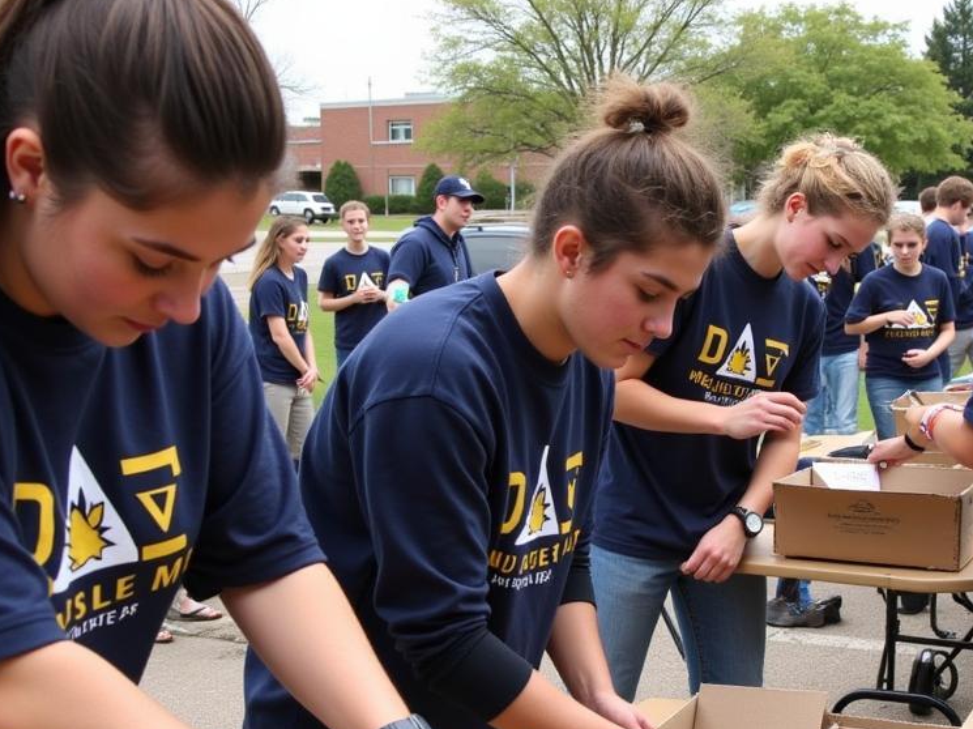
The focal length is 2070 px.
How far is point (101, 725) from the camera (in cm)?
181.4
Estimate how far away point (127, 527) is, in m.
2.05
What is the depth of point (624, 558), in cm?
345.8
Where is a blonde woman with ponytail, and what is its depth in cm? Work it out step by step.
Location: (724, 422)
Endpoints: (628, 695), (824, 133)
Size in the image = √((824 - 628)² + (695 - 133)²) = 595 px
Actual size ≈ 99.3 cm
Distance from the camera = focal length · actual size / size in the image = 2070 · 99.3 / 595 = 345.5 cm
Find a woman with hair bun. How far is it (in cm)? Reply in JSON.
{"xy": [506, 480], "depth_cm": 240.5}
